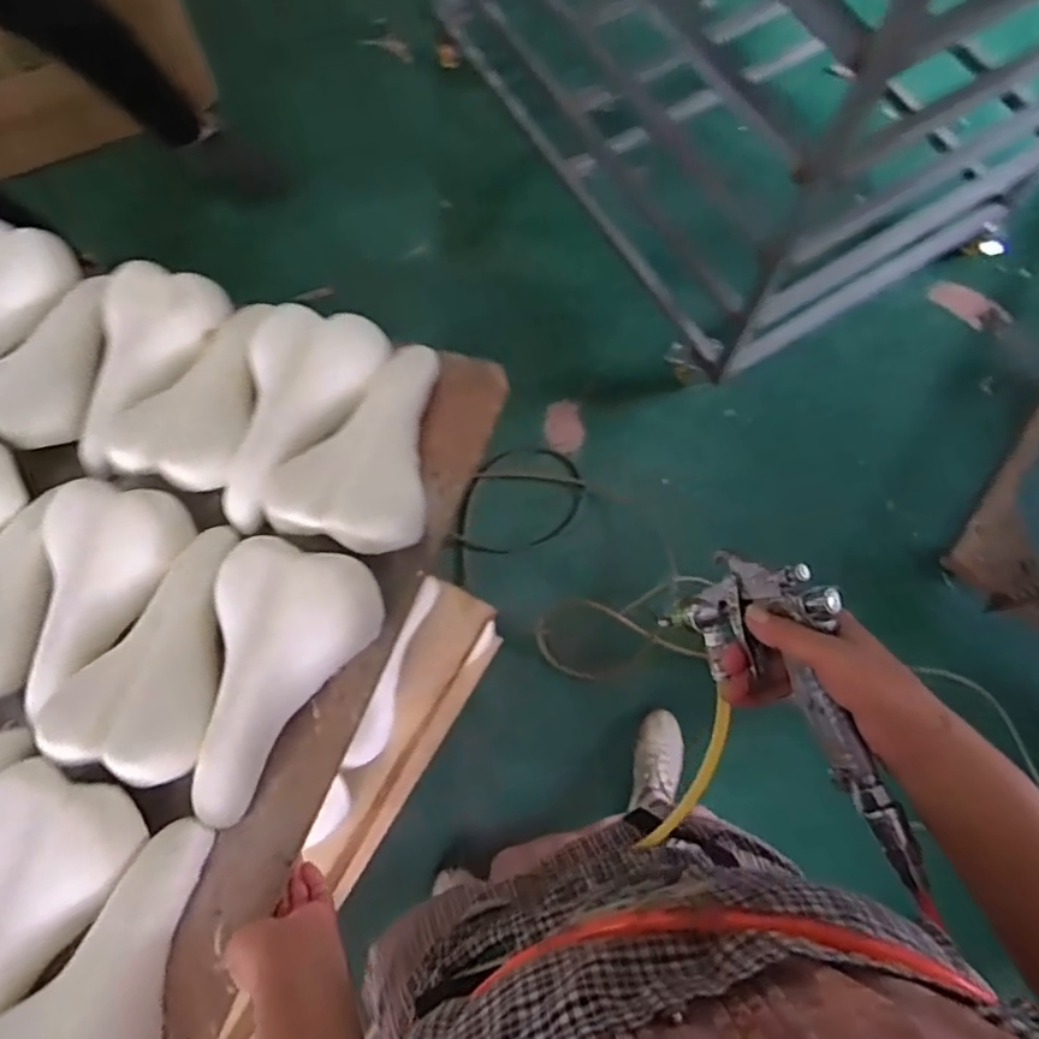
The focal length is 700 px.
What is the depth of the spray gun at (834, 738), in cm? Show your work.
Edges: (666, 615), (930, 897)
Physical span ≈ 25.9 cm
Apparent span = sqrt((930 - 666)^2 + (897 - 615)^2) = 386 px
Distance from the camera = focal length * physical span / apparent span = 700 * 25.9 / 386 = 47.0 cm
